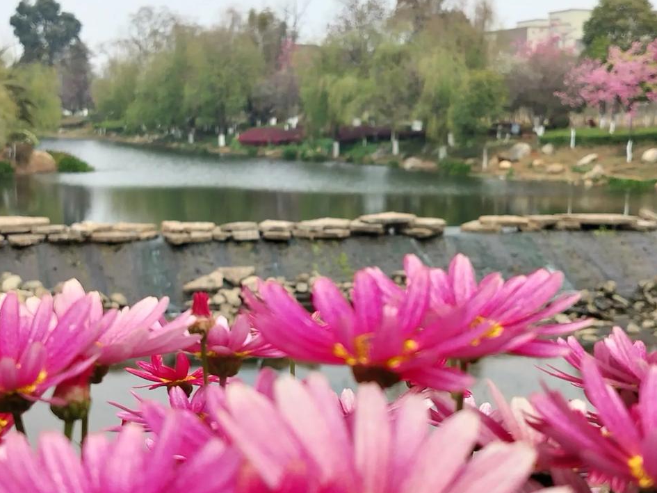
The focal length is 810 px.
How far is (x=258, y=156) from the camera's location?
19540 millimetres

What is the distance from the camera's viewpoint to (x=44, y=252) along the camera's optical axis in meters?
6.52

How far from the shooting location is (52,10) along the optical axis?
31.1 metres

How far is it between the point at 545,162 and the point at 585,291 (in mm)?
10720

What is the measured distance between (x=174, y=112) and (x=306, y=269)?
50.3 ft

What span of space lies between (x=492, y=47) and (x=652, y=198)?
8146 mm

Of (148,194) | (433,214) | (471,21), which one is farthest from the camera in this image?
(471,21)

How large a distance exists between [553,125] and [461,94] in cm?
396

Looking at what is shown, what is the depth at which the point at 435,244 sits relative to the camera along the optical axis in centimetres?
726

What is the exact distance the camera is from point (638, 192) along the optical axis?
13.5 meters

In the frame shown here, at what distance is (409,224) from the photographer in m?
7.37

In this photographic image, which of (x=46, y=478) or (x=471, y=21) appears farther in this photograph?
(x=471, y=21)

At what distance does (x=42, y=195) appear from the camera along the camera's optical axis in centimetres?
1254

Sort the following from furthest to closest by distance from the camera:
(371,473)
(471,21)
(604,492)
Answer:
(471,21)
(604,492)
(371,473)

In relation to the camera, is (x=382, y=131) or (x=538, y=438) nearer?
(x=538, y=438)

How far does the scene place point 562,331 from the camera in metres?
0.45

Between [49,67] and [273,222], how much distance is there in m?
14.1

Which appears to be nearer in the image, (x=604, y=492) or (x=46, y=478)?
(x=46, y=478)

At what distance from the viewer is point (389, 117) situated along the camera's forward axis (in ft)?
56.0

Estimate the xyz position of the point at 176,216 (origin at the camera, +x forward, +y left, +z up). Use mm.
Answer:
(10749, 2031, 399)

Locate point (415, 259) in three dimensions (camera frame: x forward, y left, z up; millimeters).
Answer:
(508, -54, -8)

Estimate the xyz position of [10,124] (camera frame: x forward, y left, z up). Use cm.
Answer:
(1380, 546, 210)

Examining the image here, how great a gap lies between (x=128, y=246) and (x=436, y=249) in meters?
2.66
